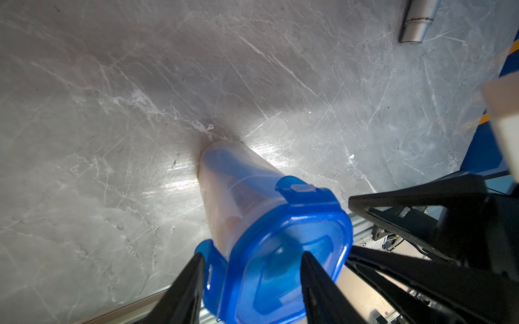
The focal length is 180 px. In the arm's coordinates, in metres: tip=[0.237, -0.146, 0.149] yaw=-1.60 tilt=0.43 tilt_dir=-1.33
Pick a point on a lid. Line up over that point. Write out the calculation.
Lid: pixel (295, 224)
Spot straight below the gripper: (253, 261)
Offset right in the picture ≈ 0.016 m
Offset up in the picture ≈ 0.024 m
Picture right, in the arm's axes = (cos(yaw), sin(yaw)) = (cos(-1.60), sin(-1.60)) = (-0.029, -1.000)
Picture up, in the arm's axes = (-sin(yaw), cos(yaw)) = (1.000, -0.029)
Move = offset right × picture right + offset up × picture up = 0.016 × (-0.029, -1.000) + 0.024 × (1.000, -0.029) = (0.024, -0.017) m
Goal = tip + move = (0.237, -0.146) + (0.024, -0.017) = (0.261, -0.163) m
Length of the move = √(0.024² + (-0.017)²) = 0.029 m
Lined up before moving (within 0.02 m)? 0.029 ≥ 0.02, so no
